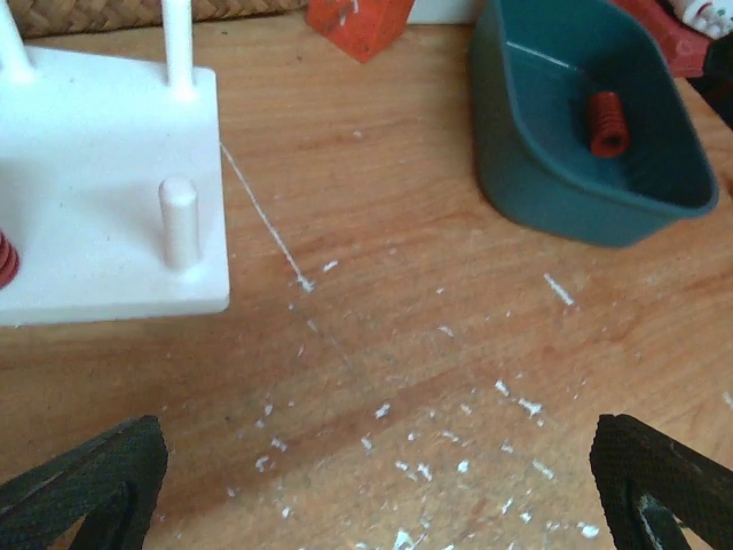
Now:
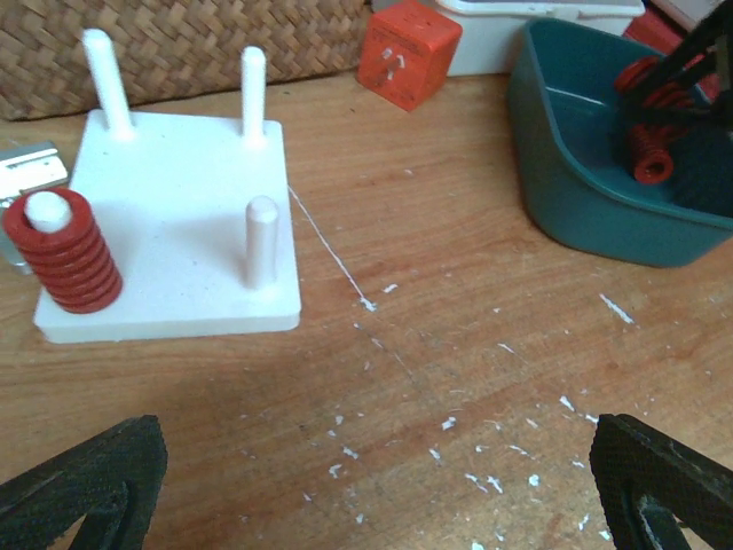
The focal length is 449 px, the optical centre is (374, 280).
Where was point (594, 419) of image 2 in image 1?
[527, 404]
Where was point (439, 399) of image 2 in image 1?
[374, 386]
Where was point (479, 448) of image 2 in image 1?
[411, 436]
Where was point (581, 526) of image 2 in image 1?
[504, 510]
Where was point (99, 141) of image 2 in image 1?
out of view
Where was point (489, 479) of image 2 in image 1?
[419, 467]
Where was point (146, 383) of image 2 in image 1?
[52, 373]
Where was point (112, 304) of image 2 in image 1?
[9, 285]
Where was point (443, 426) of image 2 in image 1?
[377, 414]
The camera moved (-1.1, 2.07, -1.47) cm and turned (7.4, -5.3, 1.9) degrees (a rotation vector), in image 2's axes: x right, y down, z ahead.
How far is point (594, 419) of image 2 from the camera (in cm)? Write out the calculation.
In image 1: (527, 404)
Lens distortion: small
Without the rotation = (527, 404) rotated by (-7.4, 5.3, -1.9) degrees = (589, 469)
Parallax in y = 469 - 419 = 50 px
Pixels from centre = 469 - 280 = 189 px
Depth = (focal length * move down - pixels from centre * move ahead) / parallax = (449 * 2.07 - 189 * (-1.47)) / 50 = (929.43 - (-277.83)) / 50 = 1207.26 / 50 = 24.1 cm
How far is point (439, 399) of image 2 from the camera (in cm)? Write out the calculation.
In image 1: (374, 386)
Lens distortion: small
Without the rotation = (374, 386) rotated by (-7.4, 5.3, -1.9) degrees = (421, 449)
Parallax in y = 449 - 399 = 50 px
Pixels from centre = 449 - 280 = 169 px
Depth = (focal length * move down - pixels from centre * move ahead) / parallax = (449 * 2.07 - 169 * (-1.47)) / 50 = (929.43 - (-248.43)) / 50 = 1177.86 / 50 = 23.6 cm
